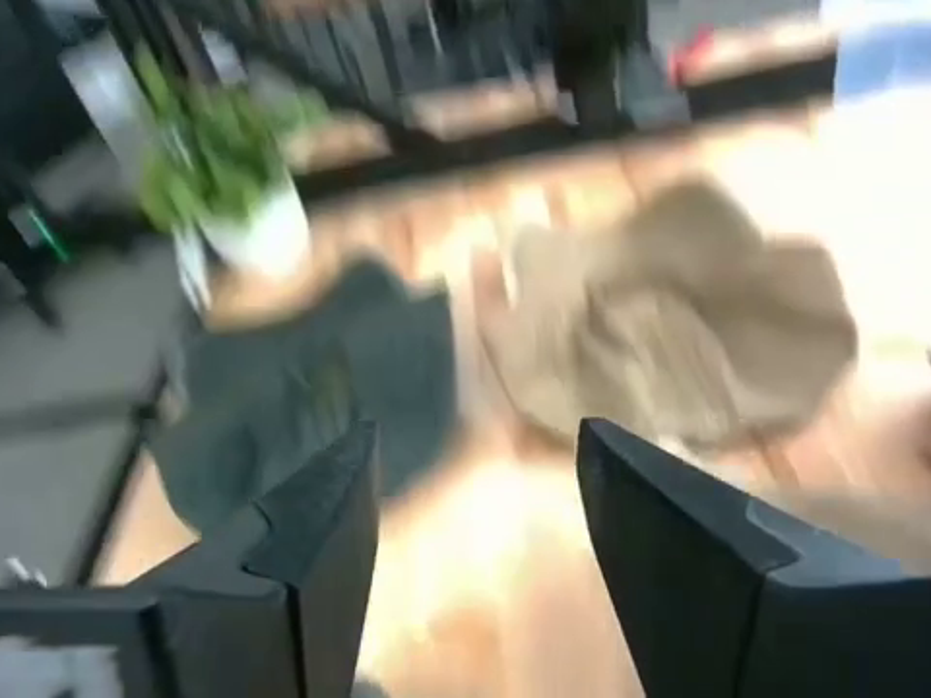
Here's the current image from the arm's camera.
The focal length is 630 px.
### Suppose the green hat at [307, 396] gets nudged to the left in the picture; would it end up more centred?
No

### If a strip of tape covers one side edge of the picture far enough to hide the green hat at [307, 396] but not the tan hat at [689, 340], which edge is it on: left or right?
Left

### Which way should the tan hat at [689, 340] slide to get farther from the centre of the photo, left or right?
Right

